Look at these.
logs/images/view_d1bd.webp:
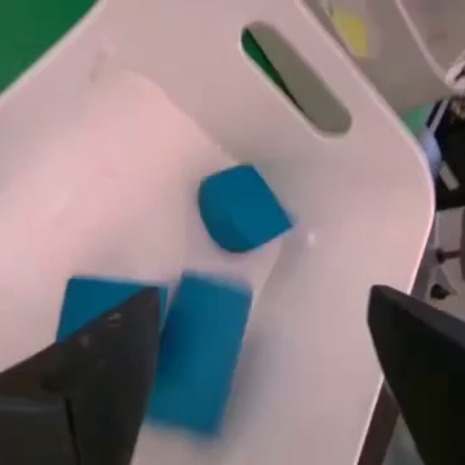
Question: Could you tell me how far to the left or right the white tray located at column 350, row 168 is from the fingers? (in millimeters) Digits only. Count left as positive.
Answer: -41

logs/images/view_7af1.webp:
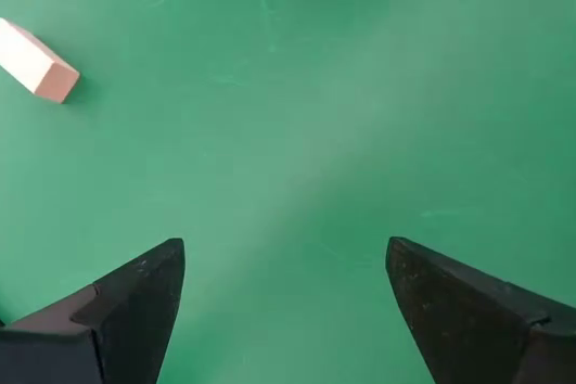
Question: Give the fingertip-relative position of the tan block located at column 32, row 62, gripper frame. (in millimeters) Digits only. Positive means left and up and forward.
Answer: [172, 62, 174]

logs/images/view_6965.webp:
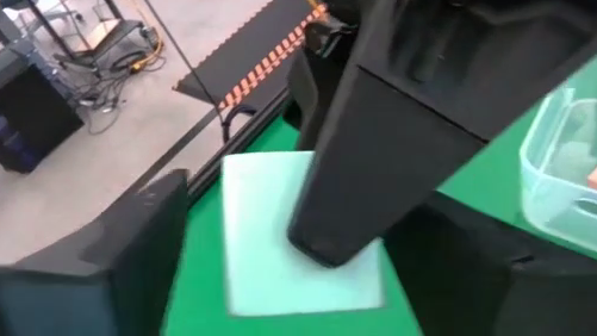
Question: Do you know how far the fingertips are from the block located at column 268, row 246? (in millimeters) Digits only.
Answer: 31

